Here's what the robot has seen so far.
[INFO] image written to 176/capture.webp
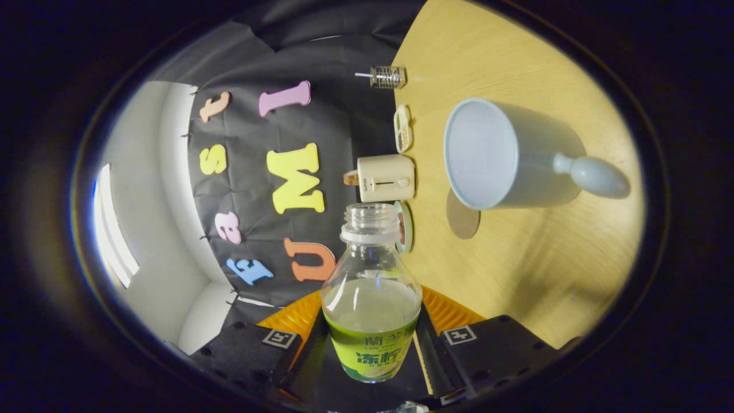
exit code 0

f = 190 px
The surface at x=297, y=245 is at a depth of 85.2 cm.
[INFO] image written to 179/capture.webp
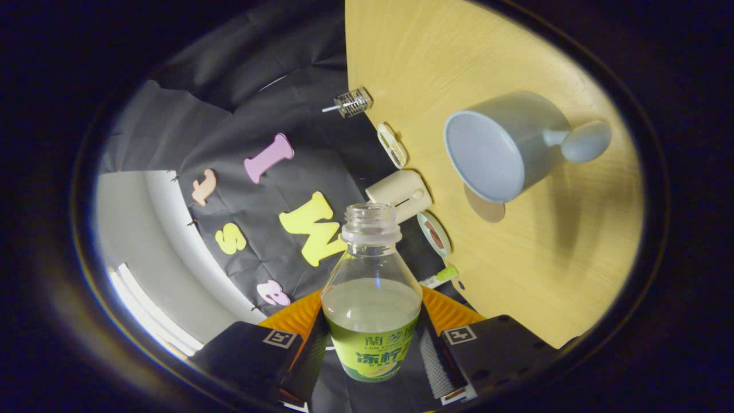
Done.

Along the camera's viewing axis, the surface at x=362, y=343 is 8.2 cm out.
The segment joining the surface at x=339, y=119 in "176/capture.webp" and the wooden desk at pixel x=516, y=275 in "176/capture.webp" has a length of 79.7 cm.
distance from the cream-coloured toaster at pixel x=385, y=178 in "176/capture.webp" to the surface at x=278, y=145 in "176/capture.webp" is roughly 56.9 cm
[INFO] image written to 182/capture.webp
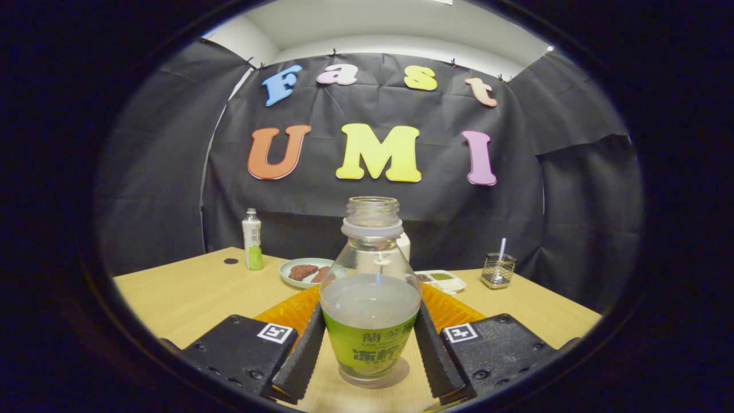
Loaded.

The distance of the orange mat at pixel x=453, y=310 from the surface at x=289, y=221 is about 70.0 cm.
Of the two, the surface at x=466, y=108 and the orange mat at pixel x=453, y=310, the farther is the surface at x=466, y=108.
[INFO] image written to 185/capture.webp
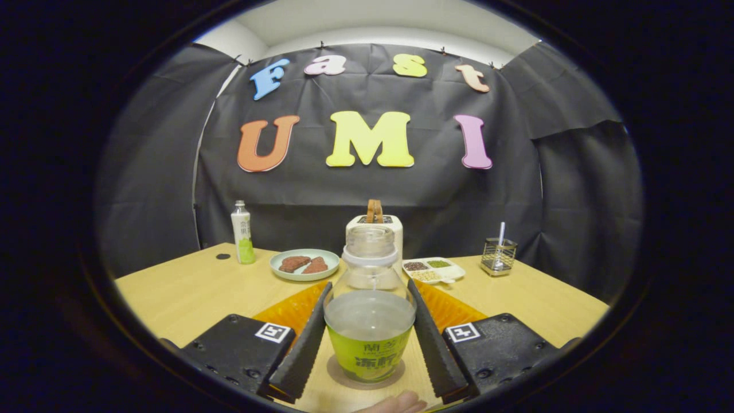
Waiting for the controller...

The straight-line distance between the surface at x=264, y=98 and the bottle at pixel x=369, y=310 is 106.2 cm.
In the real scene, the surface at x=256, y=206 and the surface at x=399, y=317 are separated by 75.0 cm, point to point.
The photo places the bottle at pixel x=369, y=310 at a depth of 8.4 cm.
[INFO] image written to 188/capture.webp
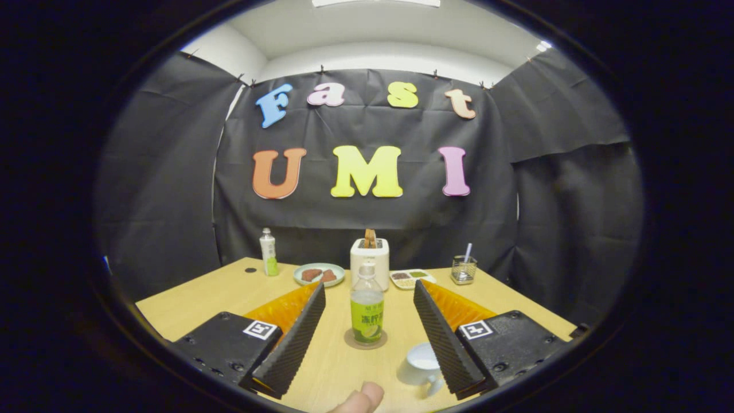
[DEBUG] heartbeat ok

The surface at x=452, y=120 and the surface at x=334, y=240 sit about 100.5 cm from each other.
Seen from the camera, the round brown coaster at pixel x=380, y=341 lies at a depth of 28.4 cm.
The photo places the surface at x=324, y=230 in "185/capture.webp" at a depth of 65.8 cm.
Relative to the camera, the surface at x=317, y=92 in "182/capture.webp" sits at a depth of 72.1 cm.
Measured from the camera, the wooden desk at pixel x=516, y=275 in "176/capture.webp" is 13.2 cm away.
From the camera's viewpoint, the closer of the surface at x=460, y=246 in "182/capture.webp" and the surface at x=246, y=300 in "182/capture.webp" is the surface at x=246, y=300 in "182/capture.webp".
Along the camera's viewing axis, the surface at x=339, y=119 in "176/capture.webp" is 67.3 cm out.
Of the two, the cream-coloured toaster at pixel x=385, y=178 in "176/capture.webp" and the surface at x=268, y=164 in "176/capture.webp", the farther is the surface at x=268, y=164 in "176/capture.webp".
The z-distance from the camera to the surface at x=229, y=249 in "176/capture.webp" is 86.8 cm.
